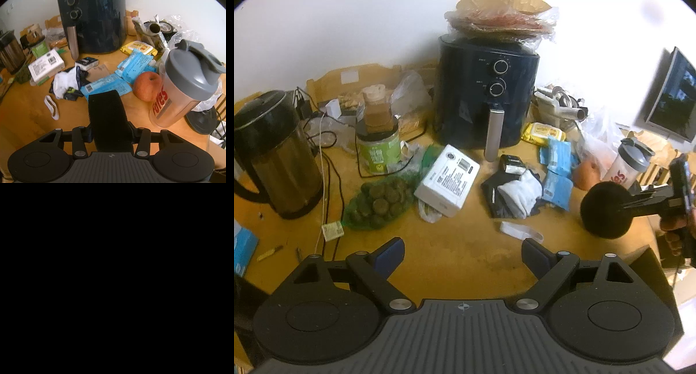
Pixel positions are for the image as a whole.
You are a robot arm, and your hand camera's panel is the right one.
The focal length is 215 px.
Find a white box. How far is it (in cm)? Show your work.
Pixel: (447, 180)
Opposite edges: (429, 169), (468, 193)
Apparent span = sqrt((468 - 429)^2 + (193 - 169)^2) = 46 px
Physical span: about 8.3 cm
Distance from the camera = focal length * physical span / apparent span = 215 * 8.3 / 46 = 38.8 cm
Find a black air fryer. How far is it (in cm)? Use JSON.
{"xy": [485, 97], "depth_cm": 42.8}
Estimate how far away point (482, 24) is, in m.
0.299
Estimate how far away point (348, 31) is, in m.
0.516
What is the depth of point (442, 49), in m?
0.386
